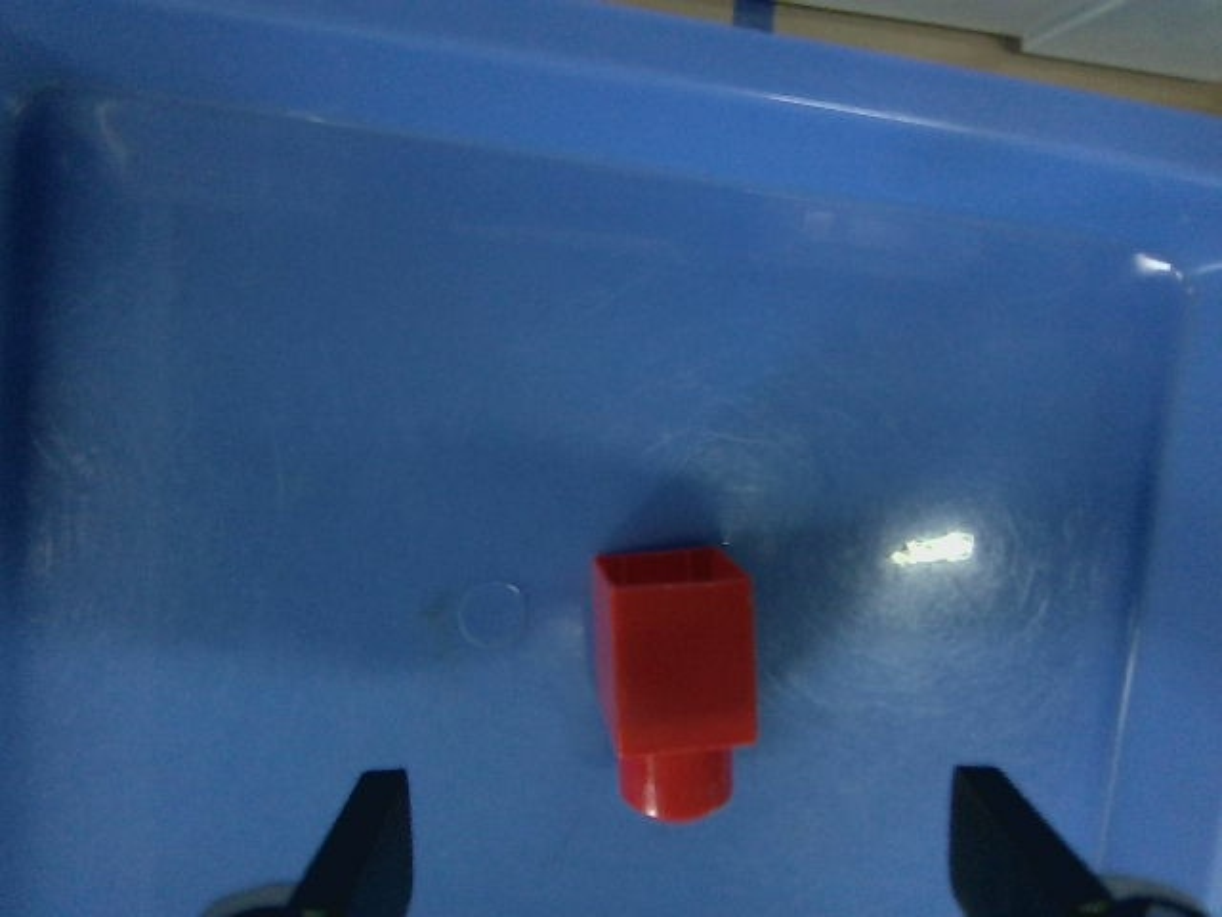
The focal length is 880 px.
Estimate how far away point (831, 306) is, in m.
0.217
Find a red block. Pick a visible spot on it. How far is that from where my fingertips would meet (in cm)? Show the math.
Where the fingertips would meet: at (684, 779), depth ≈ 16.0 cm
Red block: at (673, 610), depth ≈ 18.7 cm
Forward = object depth - fingertip depth = 18.7 - 16.0 = 2.7 cm
Right of the fingertips ≈ 0.0 cm
Down from the fingertips ≈ -2.6 cm
Total distance = √(forward² + right² + down²) = √(2.7² + 0.0² + (-2.6)²) = 3.7 cm
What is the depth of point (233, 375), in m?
0.198
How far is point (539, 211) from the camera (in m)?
0.204
